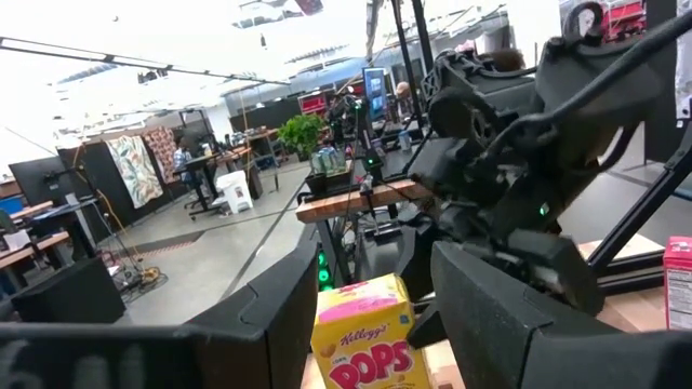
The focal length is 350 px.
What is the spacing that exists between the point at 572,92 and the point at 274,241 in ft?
12.43

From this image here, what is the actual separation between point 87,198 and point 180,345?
448.6cm

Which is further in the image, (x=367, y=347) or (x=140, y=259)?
(x=140, y=259)

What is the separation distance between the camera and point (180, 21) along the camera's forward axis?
15.987 feet

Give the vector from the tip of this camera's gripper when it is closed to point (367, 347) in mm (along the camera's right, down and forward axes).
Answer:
(3, 83, 130)

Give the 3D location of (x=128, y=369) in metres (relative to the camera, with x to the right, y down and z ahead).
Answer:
(-0.023, 0.018, 0.036)

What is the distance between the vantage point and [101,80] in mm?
5003

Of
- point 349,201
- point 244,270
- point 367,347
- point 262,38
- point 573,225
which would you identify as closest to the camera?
point 367,347

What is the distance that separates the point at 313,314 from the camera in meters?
0.09

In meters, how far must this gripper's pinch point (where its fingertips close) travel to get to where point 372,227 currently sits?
2.67

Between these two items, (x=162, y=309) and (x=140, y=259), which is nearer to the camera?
(x=162, y=309)

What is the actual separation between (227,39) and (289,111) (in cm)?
143.0

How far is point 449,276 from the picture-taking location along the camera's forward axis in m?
0.09

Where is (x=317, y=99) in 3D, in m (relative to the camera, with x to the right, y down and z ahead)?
(-0.517, -1.636, 5.858)

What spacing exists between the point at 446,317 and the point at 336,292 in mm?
171

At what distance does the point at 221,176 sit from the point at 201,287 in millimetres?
2549

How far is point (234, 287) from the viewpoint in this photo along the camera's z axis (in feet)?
9.91

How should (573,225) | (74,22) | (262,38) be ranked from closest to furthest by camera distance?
(573,225) < (74,22) < (262,38)

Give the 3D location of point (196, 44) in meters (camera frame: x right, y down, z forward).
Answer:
(-2.319, -2.334, 5.304)

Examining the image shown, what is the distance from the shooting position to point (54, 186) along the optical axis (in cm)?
351.4

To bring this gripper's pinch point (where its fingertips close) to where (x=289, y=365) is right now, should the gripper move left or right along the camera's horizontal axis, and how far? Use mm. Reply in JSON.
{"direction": "left", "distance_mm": 22}

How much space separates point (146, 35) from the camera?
15.238 feet

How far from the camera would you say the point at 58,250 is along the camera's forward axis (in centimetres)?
309.5

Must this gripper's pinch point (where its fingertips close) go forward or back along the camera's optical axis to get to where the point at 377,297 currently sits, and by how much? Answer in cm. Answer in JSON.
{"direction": "forward", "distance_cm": 13.0}

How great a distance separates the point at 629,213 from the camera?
1.850 ft

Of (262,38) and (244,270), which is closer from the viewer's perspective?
(244,270)

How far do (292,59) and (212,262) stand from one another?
352.3 cm
